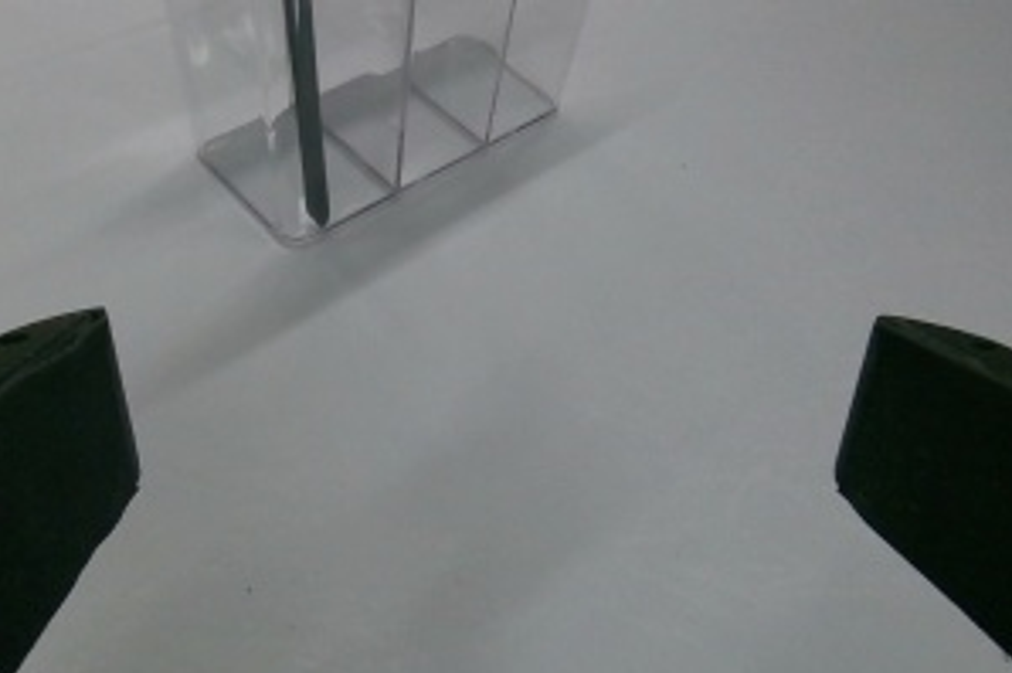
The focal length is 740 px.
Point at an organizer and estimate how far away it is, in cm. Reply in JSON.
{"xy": [351, 93], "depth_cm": 19.9}
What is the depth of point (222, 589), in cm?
17.4
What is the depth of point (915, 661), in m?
0.184
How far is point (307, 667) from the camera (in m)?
0.167
